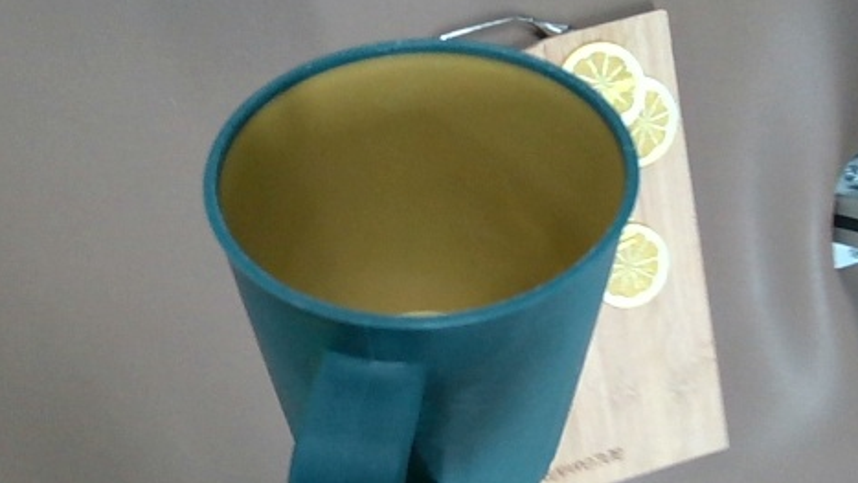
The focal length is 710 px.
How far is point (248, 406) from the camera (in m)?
0.507
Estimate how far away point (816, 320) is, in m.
0.541
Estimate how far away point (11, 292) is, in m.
0.466
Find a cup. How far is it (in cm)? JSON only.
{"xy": [421, 201], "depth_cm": 18.2}
